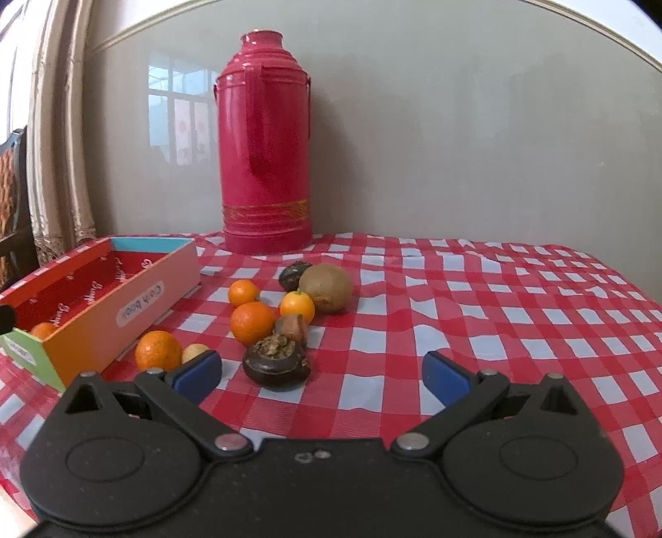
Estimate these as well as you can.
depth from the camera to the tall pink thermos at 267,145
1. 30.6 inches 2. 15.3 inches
2
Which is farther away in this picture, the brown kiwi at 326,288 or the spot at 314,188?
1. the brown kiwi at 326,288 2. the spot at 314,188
2
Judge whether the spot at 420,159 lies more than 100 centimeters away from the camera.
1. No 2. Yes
1
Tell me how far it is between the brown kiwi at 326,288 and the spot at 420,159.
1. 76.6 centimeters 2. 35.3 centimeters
2
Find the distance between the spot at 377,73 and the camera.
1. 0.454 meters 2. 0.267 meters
1
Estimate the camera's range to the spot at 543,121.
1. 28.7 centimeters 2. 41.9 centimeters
2
